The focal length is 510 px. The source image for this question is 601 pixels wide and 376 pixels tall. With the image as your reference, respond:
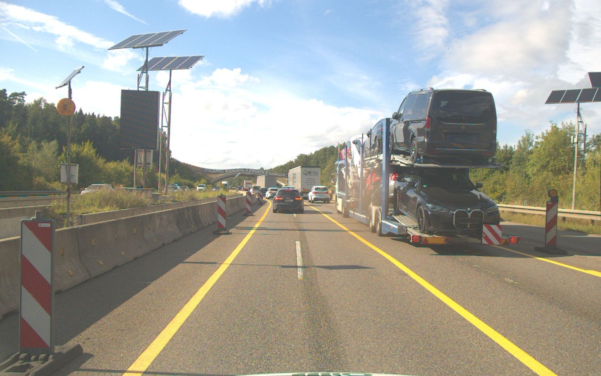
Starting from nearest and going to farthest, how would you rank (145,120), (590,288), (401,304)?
(401,304)
(590,288)
(145,120)

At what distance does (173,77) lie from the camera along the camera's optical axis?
2312 centimetres

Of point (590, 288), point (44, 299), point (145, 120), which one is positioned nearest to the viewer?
point (44, 299)

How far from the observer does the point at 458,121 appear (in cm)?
1186

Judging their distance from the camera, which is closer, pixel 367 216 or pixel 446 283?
pixel 446 283

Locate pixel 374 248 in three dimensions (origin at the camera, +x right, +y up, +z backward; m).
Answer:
(1.73, -1.53, -12.66)

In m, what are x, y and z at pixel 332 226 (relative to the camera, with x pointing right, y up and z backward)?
(1.09, -1.56, -20.01)

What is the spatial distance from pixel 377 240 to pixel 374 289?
7054 mm

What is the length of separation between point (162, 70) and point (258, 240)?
37.4 feet

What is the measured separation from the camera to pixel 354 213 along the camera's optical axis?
2237 cm

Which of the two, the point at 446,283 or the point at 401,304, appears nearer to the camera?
the point at 401,304

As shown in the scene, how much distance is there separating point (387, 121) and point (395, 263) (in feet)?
18.4

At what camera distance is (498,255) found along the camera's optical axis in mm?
11551

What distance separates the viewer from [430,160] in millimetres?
13168

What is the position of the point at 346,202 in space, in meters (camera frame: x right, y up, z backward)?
(2.07, -0.82, -25.52)

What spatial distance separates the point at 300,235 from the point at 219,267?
22.0 ft

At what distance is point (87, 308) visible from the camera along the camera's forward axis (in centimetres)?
426

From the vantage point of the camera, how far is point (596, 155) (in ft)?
64.7

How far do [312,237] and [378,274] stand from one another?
21.3 ft

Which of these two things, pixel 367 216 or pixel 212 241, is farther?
pixel 367 216

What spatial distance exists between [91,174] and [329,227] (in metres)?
54.4

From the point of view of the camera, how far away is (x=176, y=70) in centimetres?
2227

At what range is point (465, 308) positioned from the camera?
642 cm
